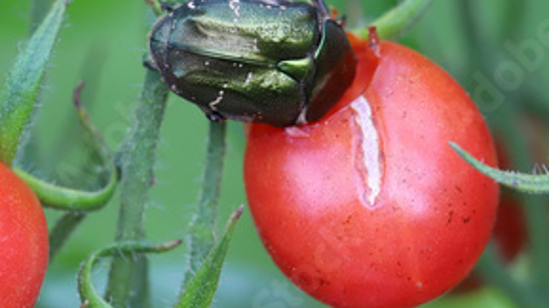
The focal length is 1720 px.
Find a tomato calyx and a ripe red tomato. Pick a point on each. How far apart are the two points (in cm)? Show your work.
Tomato calyx: pixel (200, 307), depth ≈ 17.0 cm
Ripe red tomato: pixel (377, 189), depth ≈ 17.2 cm
Offset across the image ≈ 2.1 cm
Depth offset = 17.2 - 17.0 = 0.2 cm
Total distance = √(offset across the image² + depth offset²) = √(2.1² + 0.2²) = 2.1 cm
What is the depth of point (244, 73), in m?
0.174
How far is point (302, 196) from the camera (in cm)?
17.4
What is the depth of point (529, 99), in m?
0.257
